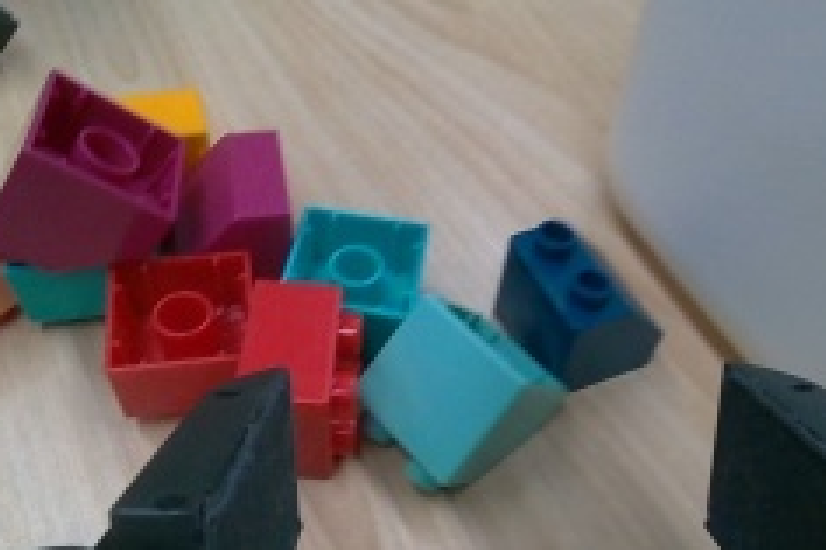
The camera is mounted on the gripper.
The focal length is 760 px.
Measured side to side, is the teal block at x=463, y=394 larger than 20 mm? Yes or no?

Yes.

